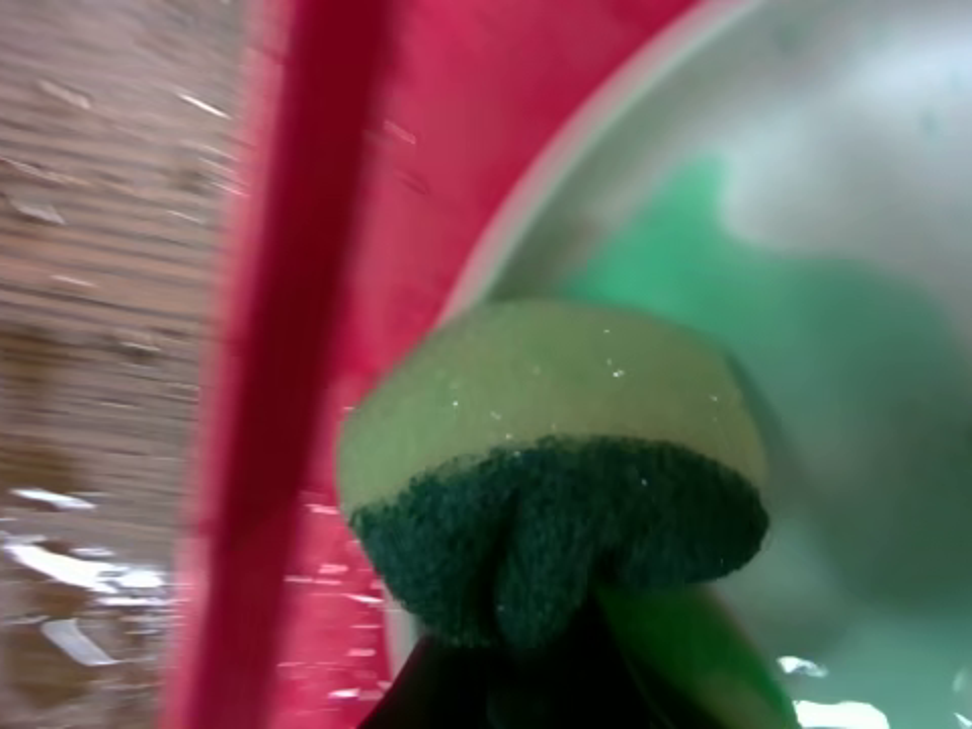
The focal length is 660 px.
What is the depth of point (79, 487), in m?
0.114
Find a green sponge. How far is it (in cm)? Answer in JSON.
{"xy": [551, 462], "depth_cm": 8.6}
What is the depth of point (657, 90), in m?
0.094
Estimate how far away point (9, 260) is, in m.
0.107
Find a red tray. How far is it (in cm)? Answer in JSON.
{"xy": [426, 88], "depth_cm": 9.9}
